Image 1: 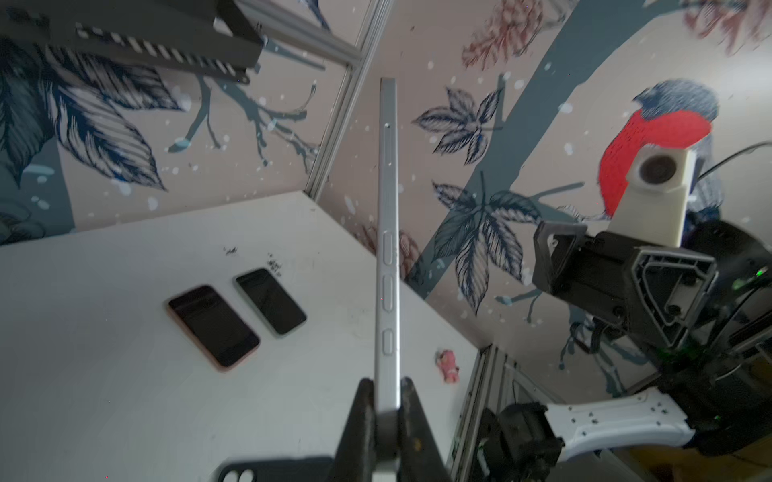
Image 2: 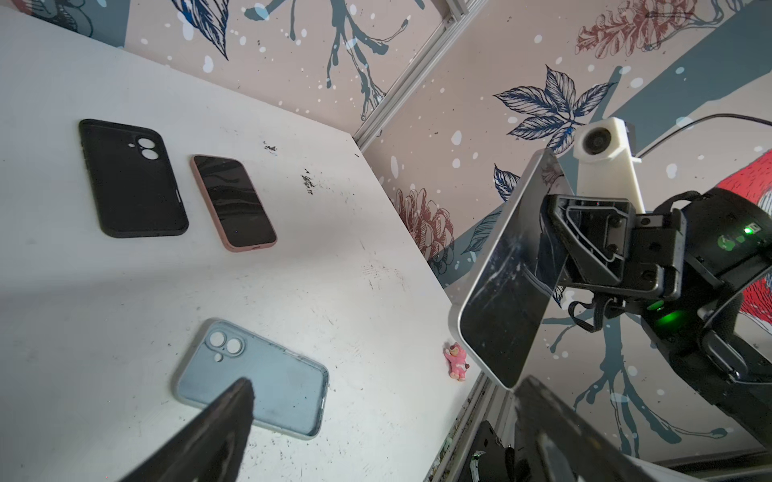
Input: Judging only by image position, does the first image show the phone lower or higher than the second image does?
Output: lower
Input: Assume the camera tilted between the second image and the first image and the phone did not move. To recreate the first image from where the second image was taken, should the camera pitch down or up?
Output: up
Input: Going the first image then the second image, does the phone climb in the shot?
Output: yes
